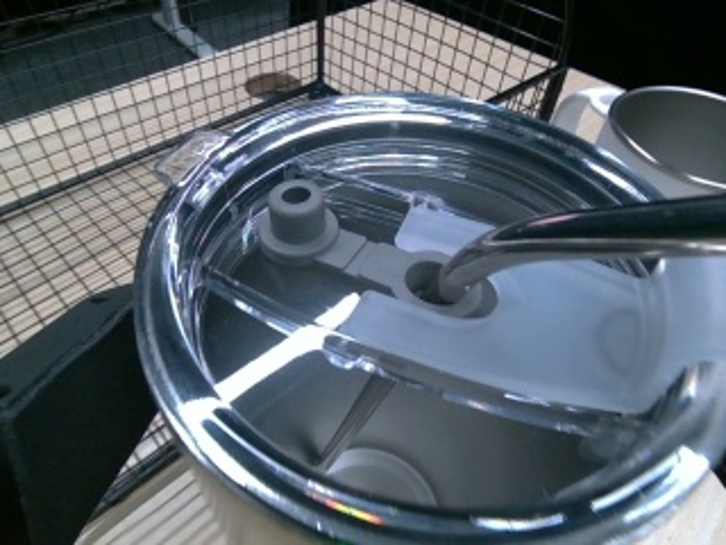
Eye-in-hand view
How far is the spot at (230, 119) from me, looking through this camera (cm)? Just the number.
38.8
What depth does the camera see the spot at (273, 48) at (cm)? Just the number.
48.4
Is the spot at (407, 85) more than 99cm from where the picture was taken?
no
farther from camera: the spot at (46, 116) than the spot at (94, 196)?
yes
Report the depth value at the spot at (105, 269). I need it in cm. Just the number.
29.3
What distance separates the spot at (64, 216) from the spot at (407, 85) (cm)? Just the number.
31.1
